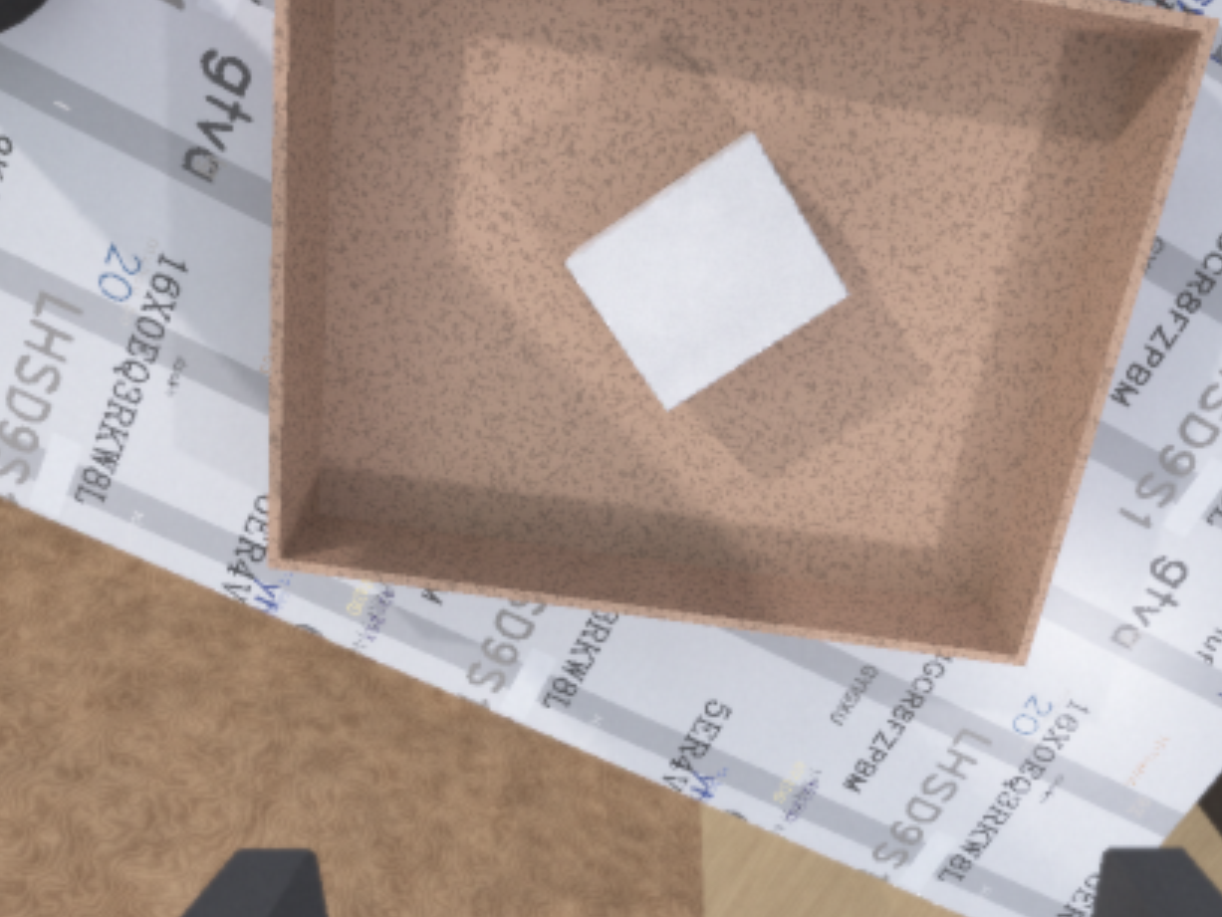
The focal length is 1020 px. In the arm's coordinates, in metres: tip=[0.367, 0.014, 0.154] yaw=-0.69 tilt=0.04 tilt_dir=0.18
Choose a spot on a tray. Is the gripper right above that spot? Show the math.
Tray: at (590, 106)
Where the gripper would land: (688, 357)
Offset right in the image ~ -0.029 m
Offset up in the image ~ 0.072 m
Image right, in the arm's axes = (cos(yaw), sin(yaw)) = (cos(-0.69), sin(-0.69)) = (0.771, -0.637)
Image up, in the arm's axes = (-sin(yaw), cos(yaw)) = (0.637, 0.771)
Move = offset right * image right + offset up * image up = -0.029 * (0.771, -0.637) + 0.072 * (0.637, 0.771) = (0.024, 0.074) m
New position = tip + move = (0.367, 0.014) + (0.024, 0.074) = (0.391, 0.088) m
Distance to move = sqrt(0.024**2 + 0.074**2) = 0.078 m
Lined up (within 0.02 m)? 0.078 >= 0.02, so no
